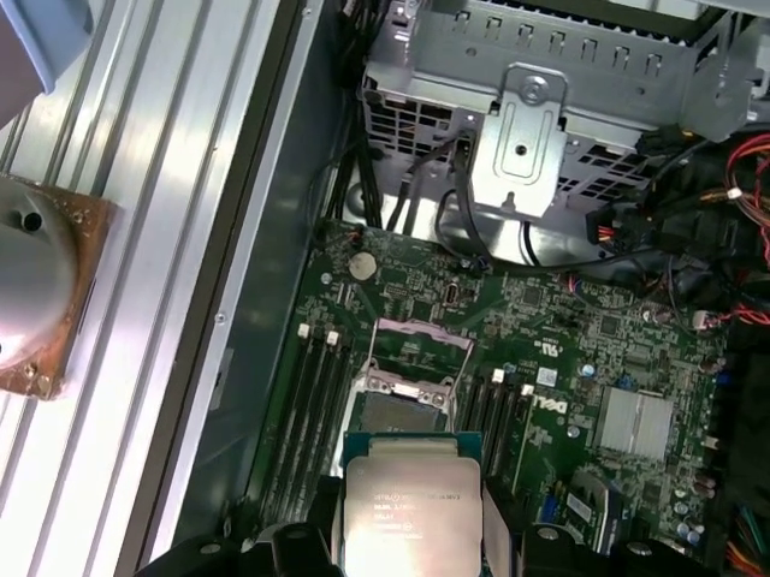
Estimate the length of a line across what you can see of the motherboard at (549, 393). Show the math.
Actual size ≈ 30.5 cm
Edge pixels: (276, 372), (709, 406)
Size in the image = sqrt((709 - 276)^2 + (406 - 372)^2) = 434 px
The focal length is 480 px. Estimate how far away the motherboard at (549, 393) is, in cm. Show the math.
Distance from the camera = focal length * actual size / size in the image = 480 * 30.5 / 434 = 33.7 cm
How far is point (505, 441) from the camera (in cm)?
32.9
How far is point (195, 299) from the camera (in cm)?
19.2
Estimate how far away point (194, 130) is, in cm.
38.1
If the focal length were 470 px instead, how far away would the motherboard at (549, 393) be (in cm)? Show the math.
Distance from the camera = focal length * actual size / size in the image = 470 * 30.5 / 434 = 33.0 cm
